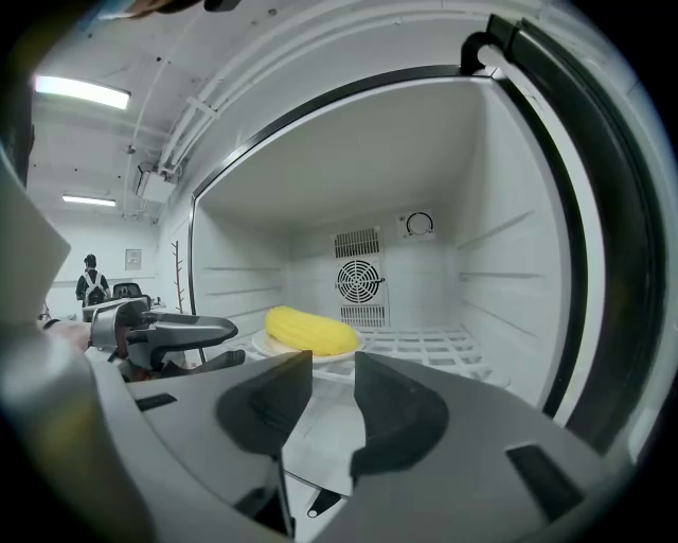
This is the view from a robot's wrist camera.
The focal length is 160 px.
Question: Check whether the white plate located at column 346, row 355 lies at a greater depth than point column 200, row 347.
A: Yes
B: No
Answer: A

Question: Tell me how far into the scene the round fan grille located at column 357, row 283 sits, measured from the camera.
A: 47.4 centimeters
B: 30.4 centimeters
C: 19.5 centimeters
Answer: B

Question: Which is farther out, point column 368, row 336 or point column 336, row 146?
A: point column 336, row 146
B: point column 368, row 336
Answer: B

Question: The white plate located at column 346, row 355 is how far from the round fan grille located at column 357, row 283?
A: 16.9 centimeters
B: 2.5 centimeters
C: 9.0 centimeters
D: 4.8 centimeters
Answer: A

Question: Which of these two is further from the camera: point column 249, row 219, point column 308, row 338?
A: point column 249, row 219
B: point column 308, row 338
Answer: A

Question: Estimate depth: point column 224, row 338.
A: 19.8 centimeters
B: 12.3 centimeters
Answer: B

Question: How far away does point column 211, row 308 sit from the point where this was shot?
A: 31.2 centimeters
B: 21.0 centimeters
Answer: B

